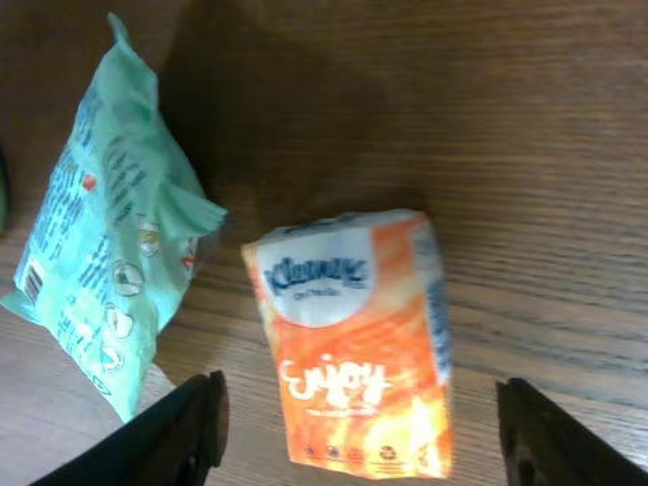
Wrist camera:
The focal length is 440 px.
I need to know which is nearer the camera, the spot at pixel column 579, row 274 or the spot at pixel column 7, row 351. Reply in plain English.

Should be the spot at pixel column 579, row 274.

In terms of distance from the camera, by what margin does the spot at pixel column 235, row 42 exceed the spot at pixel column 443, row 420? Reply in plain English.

The spot at pixel column 235, row 42 sits 37 millimetres further back.

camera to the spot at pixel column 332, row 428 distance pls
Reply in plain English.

122 millimetres or so.

